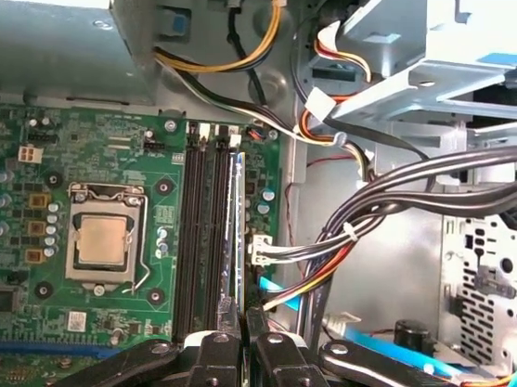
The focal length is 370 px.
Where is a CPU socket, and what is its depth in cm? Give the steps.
Location: (107, 214)
Edges: (103, 283), (108, 185)
Apparent size = sqrt((108 - 103)**2 + (283 - 185)**2) = 98 px
Actual size ~ 6.6 cm
Depth = focal length * actual size / apparent size = 370 * 6.6 / 98 = 24.9 cm
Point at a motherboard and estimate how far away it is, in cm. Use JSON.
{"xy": [64, 211], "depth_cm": 25.0}
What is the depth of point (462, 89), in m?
0.152
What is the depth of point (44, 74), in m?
0.206
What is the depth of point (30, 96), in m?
0.263
